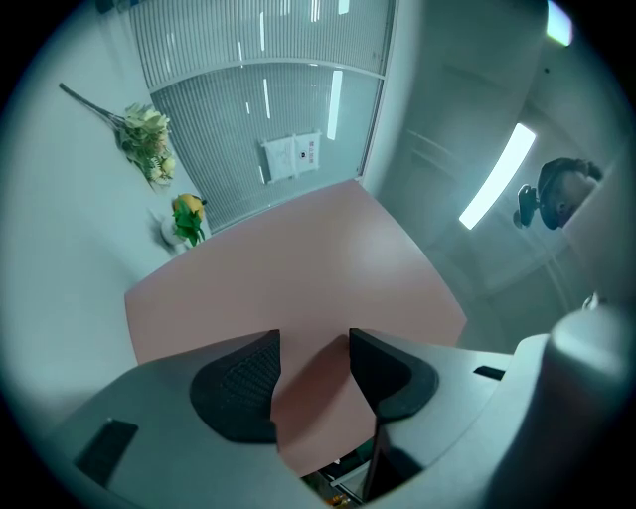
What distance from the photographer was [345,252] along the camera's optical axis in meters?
0.11

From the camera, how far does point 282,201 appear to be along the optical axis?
138.5cm

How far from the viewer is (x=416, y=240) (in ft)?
8.30

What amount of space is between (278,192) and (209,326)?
1.38 m

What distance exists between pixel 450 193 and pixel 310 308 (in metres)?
2.49

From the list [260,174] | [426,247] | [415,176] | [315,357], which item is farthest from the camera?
[426,247]

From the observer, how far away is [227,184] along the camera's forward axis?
3.127ft

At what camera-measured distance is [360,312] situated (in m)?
0.10

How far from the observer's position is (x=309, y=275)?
10.7cm

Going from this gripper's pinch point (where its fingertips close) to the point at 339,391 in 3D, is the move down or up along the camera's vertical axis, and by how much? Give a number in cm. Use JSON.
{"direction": "down", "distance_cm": 3.6}

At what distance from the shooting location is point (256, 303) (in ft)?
0.33

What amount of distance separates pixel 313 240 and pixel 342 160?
64.08 inches

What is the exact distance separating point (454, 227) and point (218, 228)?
9.910 feet

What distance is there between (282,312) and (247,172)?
1213mm

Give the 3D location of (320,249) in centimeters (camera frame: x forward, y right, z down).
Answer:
(11.3, 0.4, -0.6)

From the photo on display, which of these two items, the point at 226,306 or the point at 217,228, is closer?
the point at 226,306

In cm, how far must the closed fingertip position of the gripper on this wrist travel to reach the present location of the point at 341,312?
2.1

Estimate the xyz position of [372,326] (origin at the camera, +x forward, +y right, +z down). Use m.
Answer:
(0.097, 0.040, 0.049)

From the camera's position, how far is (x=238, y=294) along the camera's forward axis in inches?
3.95

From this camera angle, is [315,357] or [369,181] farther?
[369,181]

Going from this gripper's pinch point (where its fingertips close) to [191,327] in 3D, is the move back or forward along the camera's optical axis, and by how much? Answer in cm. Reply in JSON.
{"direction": "back", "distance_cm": 2.0}

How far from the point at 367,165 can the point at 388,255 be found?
1940mm

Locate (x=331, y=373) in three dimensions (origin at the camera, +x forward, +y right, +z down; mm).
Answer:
(84, 10, 76)

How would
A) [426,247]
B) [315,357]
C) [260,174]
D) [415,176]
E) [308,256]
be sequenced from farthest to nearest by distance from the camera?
1. [426,247]
2. [415,176]
3. [260,174]
4. [308,256]
5. [315,357]

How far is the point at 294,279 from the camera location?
0.10 meters

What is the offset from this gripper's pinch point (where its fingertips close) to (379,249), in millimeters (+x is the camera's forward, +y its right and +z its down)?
(5, 43, -60)

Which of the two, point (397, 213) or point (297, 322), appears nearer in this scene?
point (297, 322)
